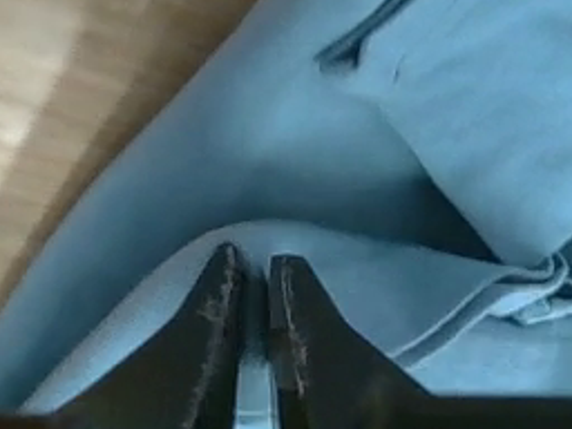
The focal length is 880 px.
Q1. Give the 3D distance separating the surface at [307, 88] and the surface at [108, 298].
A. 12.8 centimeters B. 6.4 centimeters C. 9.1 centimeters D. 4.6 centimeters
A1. B

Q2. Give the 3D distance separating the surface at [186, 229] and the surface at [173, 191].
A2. 1.1 centimeters

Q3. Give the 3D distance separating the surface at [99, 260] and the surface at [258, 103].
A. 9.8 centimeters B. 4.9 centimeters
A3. B

